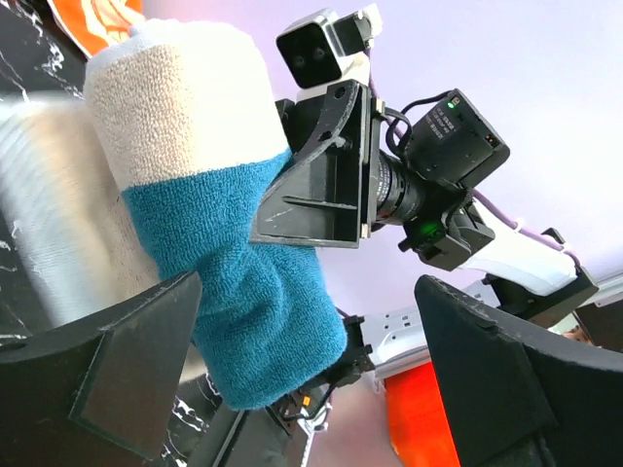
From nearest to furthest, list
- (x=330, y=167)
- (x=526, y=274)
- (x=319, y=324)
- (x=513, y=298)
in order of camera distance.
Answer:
(x=319, y=324)
(x=330, y=167)
(x=526, y=274)
(x=513, y=298)

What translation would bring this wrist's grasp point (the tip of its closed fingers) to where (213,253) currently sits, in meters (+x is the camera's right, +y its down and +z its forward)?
(-0.039, -0.013, 0.006)

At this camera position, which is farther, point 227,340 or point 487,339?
point 227,340

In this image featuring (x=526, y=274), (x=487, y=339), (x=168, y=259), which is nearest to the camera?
(x=487, y=339)

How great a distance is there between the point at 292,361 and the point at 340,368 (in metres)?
0.396

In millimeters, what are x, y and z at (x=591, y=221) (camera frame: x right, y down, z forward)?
(556, -31, 749)

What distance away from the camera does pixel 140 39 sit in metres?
0.135

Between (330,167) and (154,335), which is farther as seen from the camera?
(330,167)

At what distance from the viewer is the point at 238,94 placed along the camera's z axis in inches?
5.95

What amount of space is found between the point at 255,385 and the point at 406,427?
776mm

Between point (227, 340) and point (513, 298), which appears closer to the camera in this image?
point (227, 340)

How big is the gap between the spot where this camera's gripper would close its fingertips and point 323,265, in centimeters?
75.0

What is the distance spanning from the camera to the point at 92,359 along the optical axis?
0.078 meters

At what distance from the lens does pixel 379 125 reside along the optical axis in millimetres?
242

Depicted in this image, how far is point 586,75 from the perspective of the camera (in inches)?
25.78

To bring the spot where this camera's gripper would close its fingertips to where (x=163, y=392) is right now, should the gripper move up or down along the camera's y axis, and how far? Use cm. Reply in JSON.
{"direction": "down", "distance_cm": 2.8}

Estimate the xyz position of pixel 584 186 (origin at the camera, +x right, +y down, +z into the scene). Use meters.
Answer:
(0.527, -0.099, 0.728)

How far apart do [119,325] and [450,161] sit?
0.826 ft

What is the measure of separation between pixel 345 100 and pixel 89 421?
0.197 metres

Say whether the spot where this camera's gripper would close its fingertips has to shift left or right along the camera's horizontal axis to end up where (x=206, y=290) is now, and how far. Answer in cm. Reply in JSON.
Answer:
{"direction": "left", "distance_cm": 4.2}

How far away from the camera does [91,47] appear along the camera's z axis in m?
0.561

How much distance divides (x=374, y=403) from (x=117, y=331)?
0.860 meters

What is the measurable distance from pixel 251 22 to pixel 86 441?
2.661ft

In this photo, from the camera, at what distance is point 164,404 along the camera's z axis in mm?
116

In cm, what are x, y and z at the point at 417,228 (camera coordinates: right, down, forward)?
(9.2, -0.8, 33.4)

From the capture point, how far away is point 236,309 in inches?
6.67

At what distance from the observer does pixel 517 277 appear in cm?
43.9
